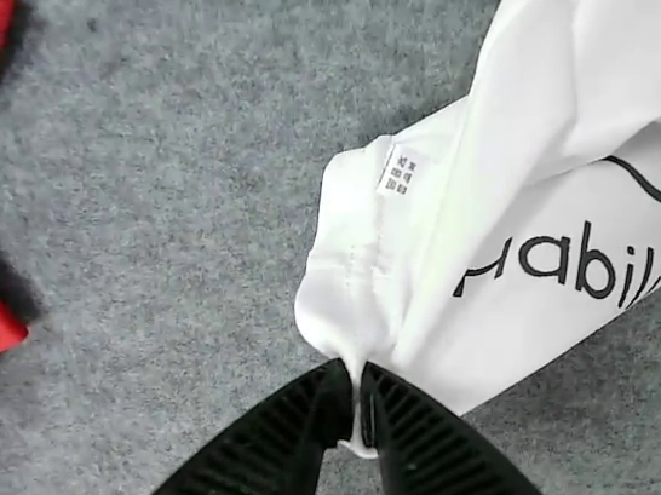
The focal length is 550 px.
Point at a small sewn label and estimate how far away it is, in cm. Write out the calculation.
Position in the image: (402, 166)
Edges: (391, 193), (408, 150)
Span in the image = √((408 − 391)² + (193 − 150)²) = 46 px
Actual span ≈ 1.4 cm
Distance from the camera = focal length × actual span ÷ span in the image = 550 × 1.4 ÷ 46 = 16.7 cm
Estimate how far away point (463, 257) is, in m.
0.152
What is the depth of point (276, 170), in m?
0.215
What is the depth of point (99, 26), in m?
0.195
